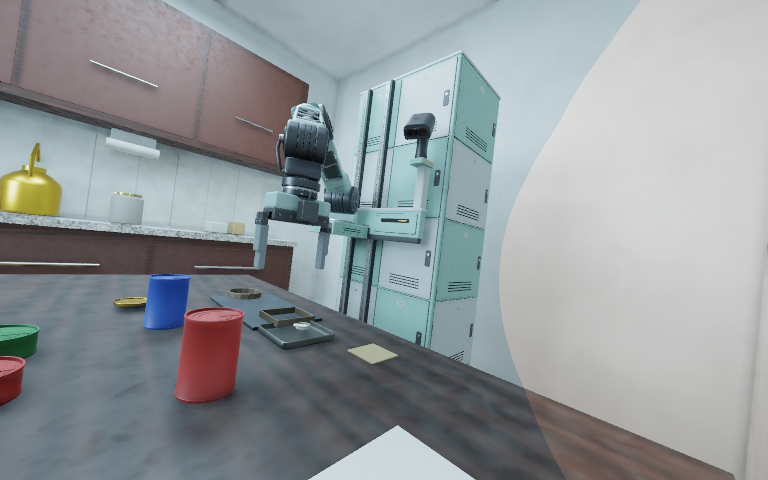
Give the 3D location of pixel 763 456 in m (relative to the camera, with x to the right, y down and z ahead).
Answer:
(1.449, 0.827, 1.063)

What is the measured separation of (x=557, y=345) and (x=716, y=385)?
2.078 feet

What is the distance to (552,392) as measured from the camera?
5.606 feet

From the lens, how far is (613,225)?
158.5 cm

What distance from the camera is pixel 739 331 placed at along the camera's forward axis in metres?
1.251

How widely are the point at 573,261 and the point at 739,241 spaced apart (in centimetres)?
64.6

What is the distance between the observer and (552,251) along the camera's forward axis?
1779 millimetres

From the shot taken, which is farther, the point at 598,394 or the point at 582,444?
the point at 598,394

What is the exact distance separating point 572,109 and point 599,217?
2.359 ft

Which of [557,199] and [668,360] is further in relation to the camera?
[557,199]

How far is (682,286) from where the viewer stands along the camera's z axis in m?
1.382

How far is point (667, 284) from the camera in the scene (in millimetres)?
1418

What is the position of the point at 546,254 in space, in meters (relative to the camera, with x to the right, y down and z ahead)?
(1.051, 0.094, 1.801)

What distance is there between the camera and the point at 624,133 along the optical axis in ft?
5.217

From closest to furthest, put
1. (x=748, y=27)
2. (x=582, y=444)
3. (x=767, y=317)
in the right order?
(x=582, y=444)
(x=767, y=317)
(x=748, y=27)

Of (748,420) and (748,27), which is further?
(748,27)

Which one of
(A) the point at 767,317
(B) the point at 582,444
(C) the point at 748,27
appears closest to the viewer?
(B) the point at 582,444

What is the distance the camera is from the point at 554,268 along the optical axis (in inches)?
69.41

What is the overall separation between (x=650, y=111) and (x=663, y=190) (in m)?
0.448

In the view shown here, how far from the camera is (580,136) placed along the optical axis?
1.734 m

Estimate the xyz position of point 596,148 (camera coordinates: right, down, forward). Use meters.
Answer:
(1.277, -0.550, 1.673)

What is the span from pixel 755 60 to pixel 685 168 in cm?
52.3

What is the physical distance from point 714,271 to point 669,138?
70.1cm
